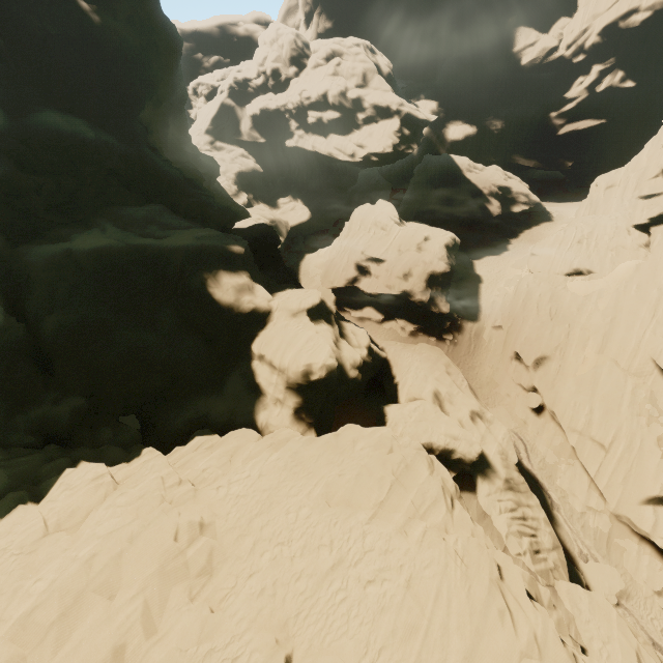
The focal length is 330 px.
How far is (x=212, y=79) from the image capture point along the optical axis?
2581 inches

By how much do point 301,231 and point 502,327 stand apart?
34170 mm

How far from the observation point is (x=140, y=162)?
29359 millimetres

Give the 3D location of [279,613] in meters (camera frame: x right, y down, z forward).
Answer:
(-1.84, 9.95, 11.69)

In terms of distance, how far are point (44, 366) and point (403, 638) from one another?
2299 centimetres

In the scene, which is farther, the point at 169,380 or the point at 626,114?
the point at 626,114

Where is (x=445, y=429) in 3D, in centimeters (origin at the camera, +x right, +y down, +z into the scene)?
(751, 642, 2175)

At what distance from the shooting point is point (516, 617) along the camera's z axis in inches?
484

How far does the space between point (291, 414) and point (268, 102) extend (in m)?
55.5

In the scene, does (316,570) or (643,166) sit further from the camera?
(643,166)

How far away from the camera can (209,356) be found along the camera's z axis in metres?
23.5

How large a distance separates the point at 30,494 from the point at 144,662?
8.17 meters

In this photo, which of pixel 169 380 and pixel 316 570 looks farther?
pixel 169 380

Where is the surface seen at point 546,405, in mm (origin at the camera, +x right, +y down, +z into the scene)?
(18359, 6326, 28312)

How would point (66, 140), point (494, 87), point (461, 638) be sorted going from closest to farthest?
point (461, 638) < point (66, 140) < point (494, 87)

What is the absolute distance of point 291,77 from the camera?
5584cm

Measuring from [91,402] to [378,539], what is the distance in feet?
57.9

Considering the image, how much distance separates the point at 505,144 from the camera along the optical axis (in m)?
70.9

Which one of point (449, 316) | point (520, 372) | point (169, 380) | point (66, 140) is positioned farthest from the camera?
point (449, 316)

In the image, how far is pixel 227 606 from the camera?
38.4 feet

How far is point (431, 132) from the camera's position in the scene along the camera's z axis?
237 feet

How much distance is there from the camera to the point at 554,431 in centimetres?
2761

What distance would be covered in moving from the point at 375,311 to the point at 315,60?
44.9 meters
